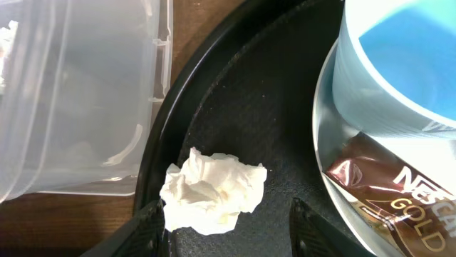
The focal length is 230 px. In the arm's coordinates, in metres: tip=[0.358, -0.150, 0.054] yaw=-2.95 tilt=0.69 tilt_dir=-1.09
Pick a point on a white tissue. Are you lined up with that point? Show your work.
White tissue: at (211, 190)
Where the gripper would land if lowered vertically: (238, 203)
Offset right in the image ≈ -0.014 m
Offset up in the image ≈ 0.007 m
Image right, in the arm's axes = (cos(yaw), sin(yaw)) = (cos(-2.95), sin(-2.95)) = (-0.982, -0.190)
Image up, in the arm's axes = (-sin(yaw), cos(yaw)) = (0.190, -0.982)
Move = offset right · image right + offset up · image up = -0.014 · (-0.982, -0.190) + 0.007 · (0.190, -0.982) = (0.015, -0.004) m
Target = tip + move = (0.358, -0.150) + (0.015, -0.004) = (0.373, -0.154) m
Length of the move = √(0.015² + (-0.004)²) = 0.016 m
Lined up (within 0.02 m)? 0.016 < 0.02, so yes
